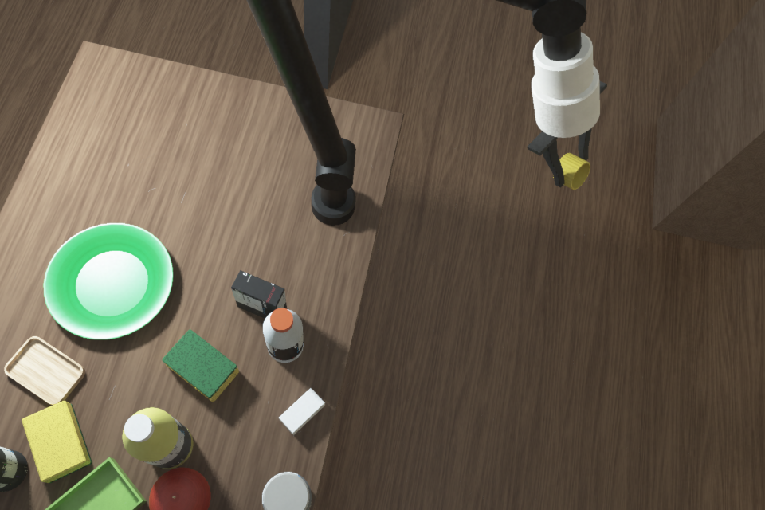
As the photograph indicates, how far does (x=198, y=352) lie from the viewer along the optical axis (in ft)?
3.071

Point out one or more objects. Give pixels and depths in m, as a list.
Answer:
- bottle (284, 335): 0.880 m
- box (257, 295): 0.922 m

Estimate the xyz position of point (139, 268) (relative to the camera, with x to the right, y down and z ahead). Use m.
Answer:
(-0.371, 0.021, 1.009)

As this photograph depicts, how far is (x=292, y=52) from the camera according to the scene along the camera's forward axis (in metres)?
0.711

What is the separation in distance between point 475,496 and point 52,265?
3.843ft

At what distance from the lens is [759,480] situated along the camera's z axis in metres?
1.765

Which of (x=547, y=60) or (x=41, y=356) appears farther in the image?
(x=41, y=356)

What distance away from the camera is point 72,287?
987 millimetres

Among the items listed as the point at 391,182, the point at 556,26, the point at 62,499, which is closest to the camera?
the point at 556,26

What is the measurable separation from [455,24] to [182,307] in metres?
1.623

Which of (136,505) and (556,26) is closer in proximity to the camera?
(556,26)

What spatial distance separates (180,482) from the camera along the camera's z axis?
33.14 inches

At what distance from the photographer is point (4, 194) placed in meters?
1.866

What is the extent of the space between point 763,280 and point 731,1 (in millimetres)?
1094

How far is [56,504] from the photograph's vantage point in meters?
0.862

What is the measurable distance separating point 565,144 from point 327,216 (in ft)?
4.254

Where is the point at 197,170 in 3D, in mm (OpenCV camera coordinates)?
(-304, -138, 1086)

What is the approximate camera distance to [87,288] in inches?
38.96
